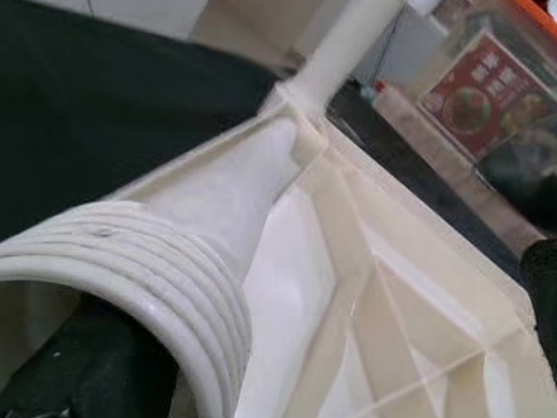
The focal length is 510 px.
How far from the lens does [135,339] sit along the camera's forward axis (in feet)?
0.228

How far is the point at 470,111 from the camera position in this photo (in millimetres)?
932

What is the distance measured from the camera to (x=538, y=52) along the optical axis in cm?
87.4

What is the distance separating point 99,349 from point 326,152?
1.057 feet

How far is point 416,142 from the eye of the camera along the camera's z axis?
0.958m

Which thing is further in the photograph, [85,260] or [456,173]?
[456,173]

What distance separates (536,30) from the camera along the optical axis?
2.866ft

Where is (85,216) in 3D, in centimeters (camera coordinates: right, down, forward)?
(-3.1, 0.1, 8.4)

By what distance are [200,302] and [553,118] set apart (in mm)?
963

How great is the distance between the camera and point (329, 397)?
211 millimetres

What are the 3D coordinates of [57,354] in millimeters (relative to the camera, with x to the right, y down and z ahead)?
(-27, 18, 65)

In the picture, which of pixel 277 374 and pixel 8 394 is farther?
pixel 277 374

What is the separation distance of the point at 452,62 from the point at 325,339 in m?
0.832

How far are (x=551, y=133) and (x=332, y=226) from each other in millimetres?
740

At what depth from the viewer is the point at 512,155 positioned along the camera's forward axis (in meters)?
0.907

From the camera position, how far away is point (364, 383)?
23.0 centimetres

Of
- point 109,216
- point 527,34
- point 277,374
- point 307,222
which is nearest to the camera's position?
point 109,216

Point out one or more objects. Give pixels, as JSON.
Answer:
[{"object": "loose leg", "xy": [182, 254]}]
